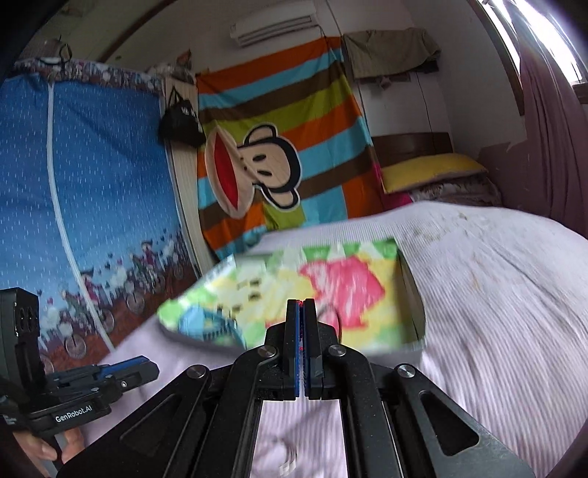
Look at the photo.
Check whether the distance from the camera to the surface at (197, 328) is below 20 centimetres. No.
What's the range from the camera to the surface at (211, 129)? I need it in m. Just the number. 1.42
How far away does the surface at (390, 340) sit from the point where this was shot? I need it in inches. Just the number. 9
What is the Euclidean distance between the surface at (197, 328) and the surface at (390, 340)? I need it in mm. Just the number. 247
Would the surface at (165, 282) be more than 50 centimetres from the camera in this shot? Yes.
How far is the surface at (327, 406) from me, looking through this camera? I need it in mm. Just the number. 165
